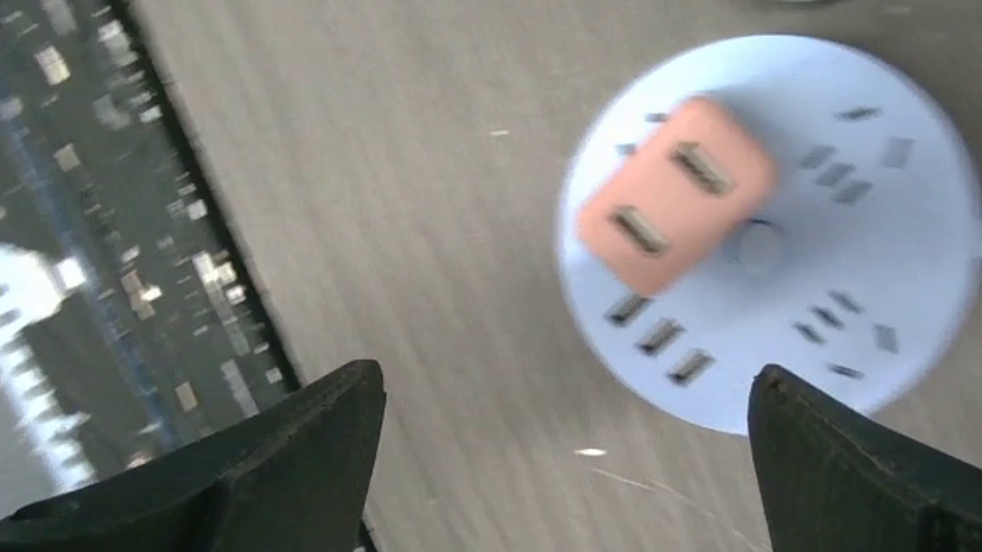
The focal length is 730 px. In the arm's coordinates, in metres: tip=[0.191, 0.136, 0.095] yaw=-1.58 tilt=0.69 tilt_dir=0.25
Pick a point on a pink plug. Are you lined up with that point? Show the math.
Pink plug: at (675, 196)
Where the gripper would land, going straight down: (607, 309)
Offset right in the picture ≈ 0.022 m
Offset up in the picture ≈ 0.036 m
Picture right, in the arm's axes = (cos(yaw), sin(yaw)) = (cos(-1.58), sin(-1.58)) = (-0.009, -1.000)
Picture up, in the arm's axes = (-sin(yaw), cos(yaw)) = (1.000, -0.009)
Move = offset right · picture right + offset up · picture up = 0.022 · (-0.009, -1.000) + 0.036 · (1.000, -0.009) = (0.036, -0.022) m
Target = tip + move = (0.191, 0.136) + (0.036, -0.022) = (0.227, 0.114) m
Distance to move = √(0.036² + (-0.022)²) = 0.042 m
Lined up (within 0.02 m)? 0.042 ≥ 0.02, so no
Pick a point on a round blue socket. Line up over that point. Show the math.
Round blue socket: at (864, 264)
Where the gripper would land, going straight down: (607, 309)
Offset right in the picture ≈ 0.067 m
Offset up in the picture ≈ 0.016 m
Picture right, in the arm's axes = (cos(yaw), sin(yaw)) = (cos(-1.58), sin(-1.58)) = (-0.009, -1.000)
Picture up, in the arm's axes = (-sin(yaw), cos(yaw)) = (1.000, -0.009)
Move = offset right · picture right + offset up · picture up = 0.067 · (-0.009, -1.000) + 0.016 · (1.000, -0.009) = (0.015, -0.067) m
Target = tip + move = (0.191, 0.136) + (0.015, -0.067) = (0.206, 0.069) m
Distance to move = √(0.015² + (-0.067)²) = 0.069 m
Already lined up (within 0.02 m)? 0.069 ≥ 0.02, so no
